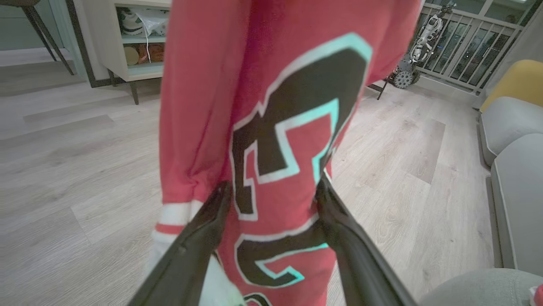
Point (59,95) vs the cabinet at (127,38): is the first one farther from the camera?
Yes.

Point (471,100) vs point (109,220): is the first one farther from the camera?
Yes.

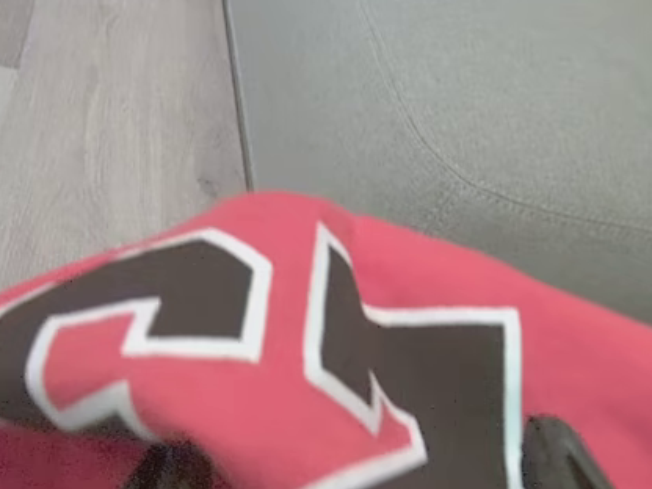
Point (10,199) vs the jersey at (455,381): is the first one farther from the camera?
Yes.

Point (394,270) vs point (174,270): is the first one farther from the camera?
Yes.

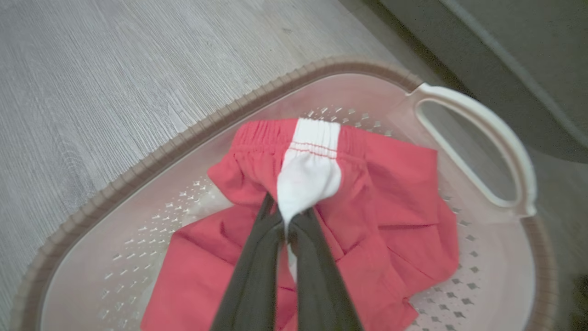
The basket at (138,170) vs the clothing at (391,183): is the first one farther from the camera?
No.

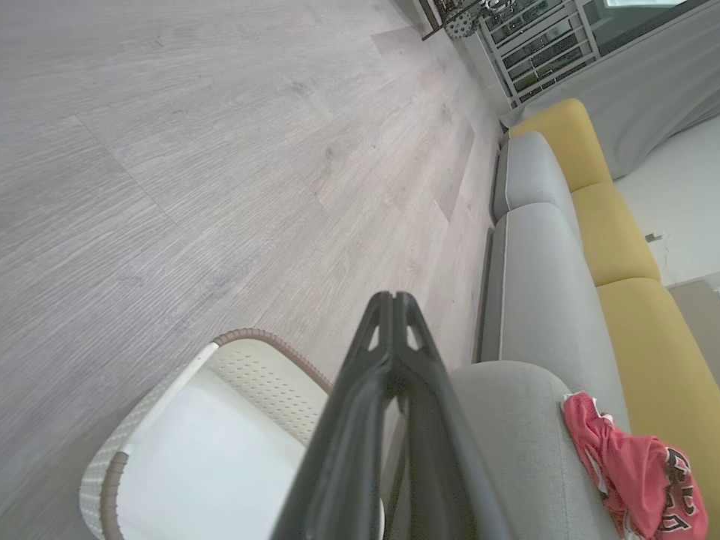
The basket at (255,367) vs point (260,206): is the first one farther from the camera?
No.

